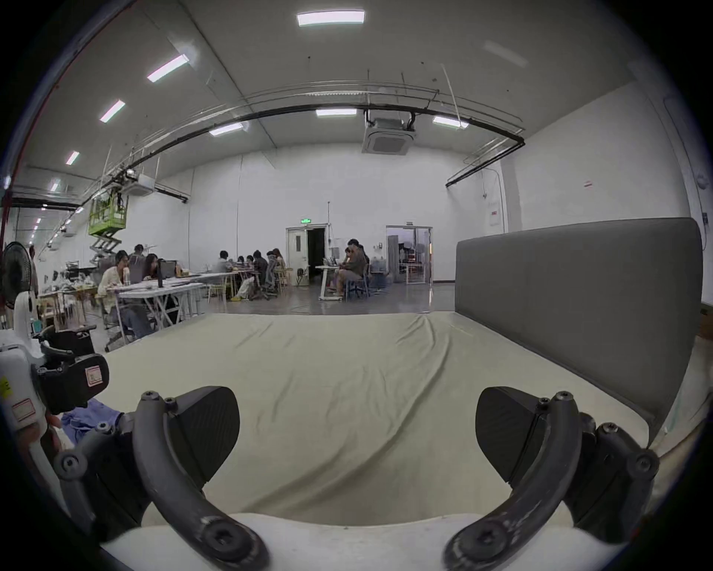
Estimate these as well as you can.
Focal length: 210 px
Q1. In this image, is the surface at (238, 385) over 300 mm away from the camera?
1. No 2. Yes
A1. 2.

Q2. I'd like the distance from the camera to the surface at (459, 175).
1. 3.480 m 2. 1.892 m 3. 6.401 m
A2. 3.

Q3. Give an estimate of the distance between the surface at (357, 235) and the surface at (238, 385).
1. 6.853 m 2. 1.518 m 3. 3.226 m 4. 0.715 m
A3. 1.

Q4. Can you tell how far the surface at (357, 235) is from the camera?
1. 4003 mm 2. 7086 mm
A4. 2.

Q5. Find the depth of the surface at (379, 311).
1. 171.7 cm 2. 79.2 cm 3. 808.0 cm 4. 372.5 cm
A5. 4.

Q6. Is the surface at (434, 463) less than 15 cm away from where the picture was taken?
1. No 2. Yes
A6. 1.

